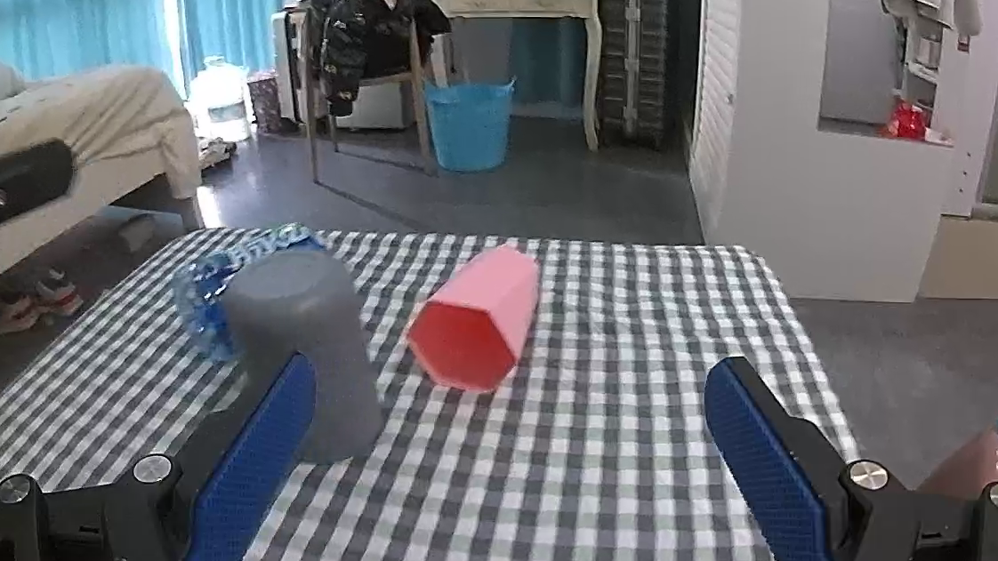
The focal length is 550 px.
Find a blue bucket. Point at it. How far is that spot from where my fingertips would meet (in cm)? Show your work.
Where the fingertips would meet: pixel (517, 360), depth ≈ 12.9 cm
Blue bucket: pixel (465, 114), depth ≈ 204.6 cm
Ahead = object depth − fingertip depth = 204.6 − 12.9 = 191.7 cm
Right of the fingertips ≈ -17.8 cm
Down from the fingertips ≈ -39.4 cm
Total distance = √(ahead² + right² + down²) = √(191.7² + (-17.8)² + (-39.4)²) = 196.5 cm
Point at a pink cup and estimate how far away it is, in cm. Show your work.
Location: (470, 331)
Edges: (447, 283), (519, 355)
Span in the image = √((519 − 447)² + (355 − 283)²) = 102 px
True span ≈ 5.9 cm
Depth = focal length × true span / span in the image = 550 × 5.9 / 102 = 31.8 cm
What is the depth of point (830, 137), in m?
1.087
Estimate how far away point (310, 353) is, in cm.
24.1
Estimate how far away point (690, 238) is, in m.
1.623
